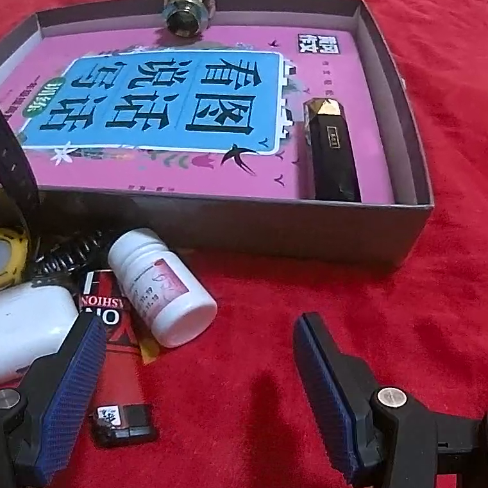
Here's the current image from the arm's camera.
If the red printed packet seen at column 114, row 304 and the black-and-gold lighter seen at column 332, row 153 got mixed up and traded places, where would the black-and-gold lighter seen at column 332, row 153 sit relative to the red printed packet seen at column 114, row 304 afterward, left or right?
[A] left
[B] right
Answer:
A
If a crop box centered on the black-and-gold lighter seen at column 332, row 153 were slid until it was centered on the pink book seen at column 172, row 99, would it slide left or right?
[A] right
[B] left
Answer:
B
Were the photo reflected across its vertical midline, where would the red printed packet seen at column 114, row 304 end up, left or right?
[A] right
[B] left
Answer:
A
